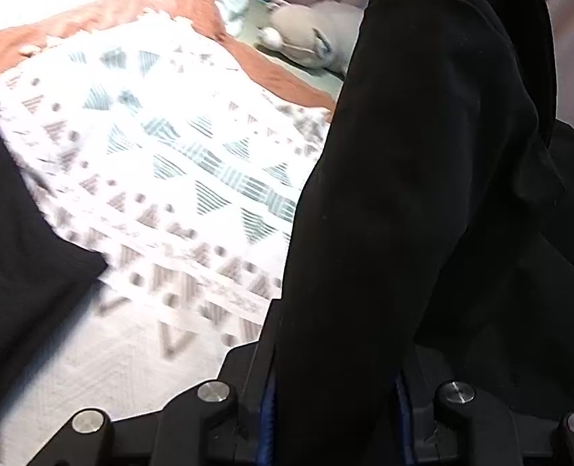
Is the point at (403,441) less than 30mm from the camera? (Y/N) N
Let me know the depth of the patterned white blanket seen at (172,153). 600mm
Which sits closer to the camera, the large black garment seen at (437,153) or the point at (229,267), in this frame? the large black garment seen at (437,153)
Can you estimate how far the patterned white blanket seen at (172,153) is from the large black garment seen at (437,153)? 567mm
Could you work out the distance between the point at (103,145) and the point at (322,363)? 529mm
